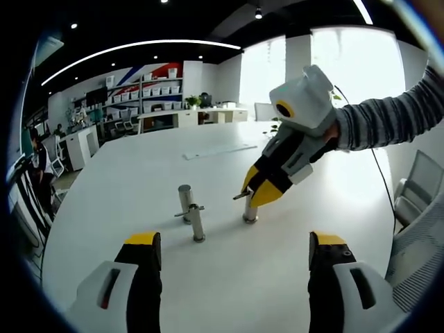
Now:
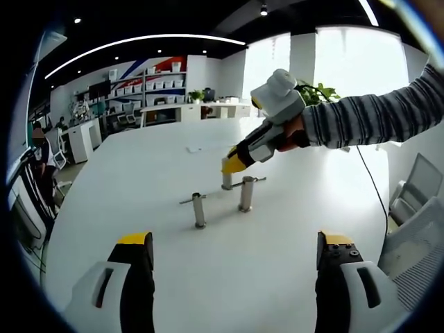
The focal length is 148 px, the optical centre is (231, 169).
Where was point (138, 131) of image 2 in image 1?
[135, 138]
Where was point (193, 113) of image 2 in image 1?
[190, 119]
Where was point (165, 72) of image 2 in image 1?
[161, 78]
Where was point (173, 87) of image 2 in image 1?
[170, 94]
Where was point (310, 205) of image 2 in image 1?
[316, 211]
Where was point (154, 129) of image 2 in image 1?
[151, 135]
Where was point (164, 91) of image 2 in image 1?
[161, 98]
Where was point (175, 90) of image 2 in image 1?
[172, 96]
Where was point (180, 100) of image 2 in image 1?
[177, 106]
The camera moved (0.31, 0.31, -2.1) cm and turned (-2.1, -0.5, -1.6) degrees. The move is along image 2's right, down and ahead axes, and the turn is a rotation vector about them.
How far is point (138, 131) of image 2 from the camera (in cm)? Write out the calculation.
Match in image 1: (135, 138)
Lens distortion: too large to triangulate
Depth: about 76.2 cm
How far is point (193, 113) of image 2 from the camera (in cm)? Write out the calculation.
Match in image 1: (190, 119)
Lens distortion: too large to triangulate
Depth: about 264.5 cm
